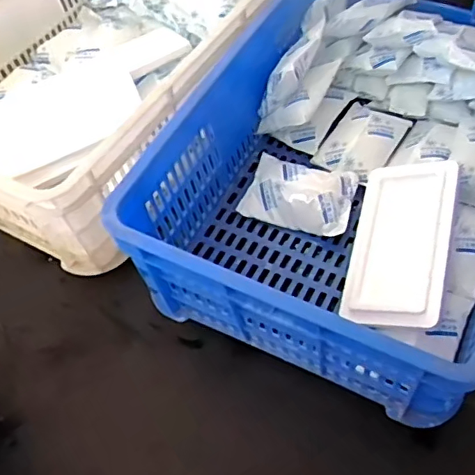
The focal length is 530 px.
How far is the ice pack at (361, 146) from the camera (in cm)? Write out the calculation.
Edge pixels: (310, 161), (412, 122)
True span ≈ 15.9 cm
Span in the image = √((412 − 310)² + (161 − 122)²) = 109 px
Distance from the camera = focal length × true span ÷ span in the image = 530 × 15.9 ÷ 109 = 77.3 cm
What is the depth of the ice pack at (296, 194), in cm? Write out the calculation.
Edge pixels: (248, 187), (351, 211)
True span ≈ 14.4 cm
Span in the image = √((351 − 248)² + (211 − 187)²) = 106 px
Distance from the camera = focal length × true span ÷ span in the image = 530 × 14.4 ÷ 106 = 72.0 cm
